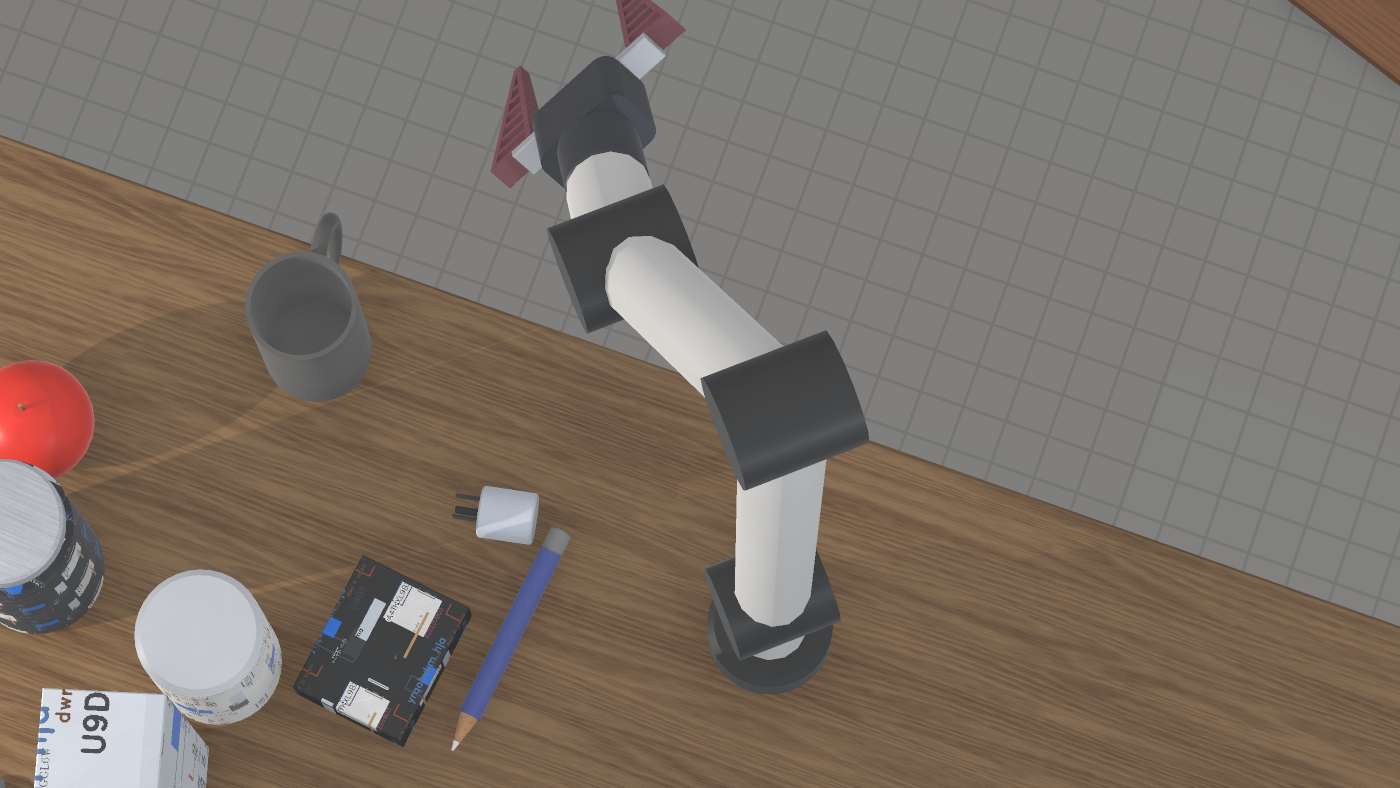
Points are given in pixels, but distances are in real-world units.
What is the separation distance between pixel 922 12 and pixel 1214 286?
327 mm

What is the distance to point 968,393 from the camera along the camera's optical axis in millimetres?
3388

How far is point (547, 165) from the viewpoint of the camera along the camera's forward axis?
2.186 meters

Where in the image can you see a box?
(382, 651)

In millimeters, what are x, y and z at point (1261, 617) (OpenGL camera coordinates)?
(334, -133, -2525)

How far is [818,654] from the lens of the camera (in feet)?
8.158

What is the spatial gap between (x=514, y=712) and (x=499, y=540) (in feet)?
0.342

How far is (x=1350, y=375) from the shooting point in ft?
11.124

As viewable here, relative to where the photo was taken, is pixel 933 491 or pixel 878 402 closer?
pixel 933 491

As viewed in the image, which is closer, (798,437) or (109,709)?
(798,437)

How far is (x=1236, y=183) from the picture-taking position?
11.244 ft

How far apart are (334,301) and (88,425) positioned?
0.550 ft

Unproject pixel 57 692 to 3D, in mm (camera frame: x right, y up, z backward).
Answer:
(-350, -163, -2314)

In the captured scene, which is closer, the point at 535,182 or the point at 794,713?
the point at 794,713

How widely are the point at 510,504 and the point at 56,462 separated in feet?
0.881

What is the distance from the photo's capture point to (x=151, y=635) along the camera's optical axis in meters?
2.414

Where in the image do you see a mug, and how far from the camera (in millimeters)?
(310,319), 2565 millimeters

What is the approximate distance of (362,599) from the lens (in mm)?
2501

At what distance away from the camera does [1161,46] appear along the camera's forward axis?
135.98 inches
